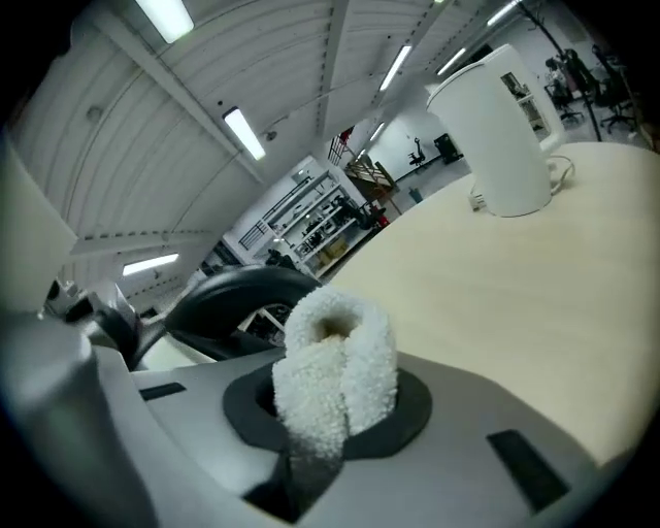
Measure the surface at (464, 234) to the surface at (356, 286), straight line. Approx. 28.9 centimetres.
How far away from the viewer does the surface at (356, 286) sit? Approx. 43.1 centimetres.
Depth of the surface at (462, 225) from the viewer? Approx. 26.9 centimetres.
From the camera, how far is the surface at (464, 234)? Approx. 24.6 centimetres.
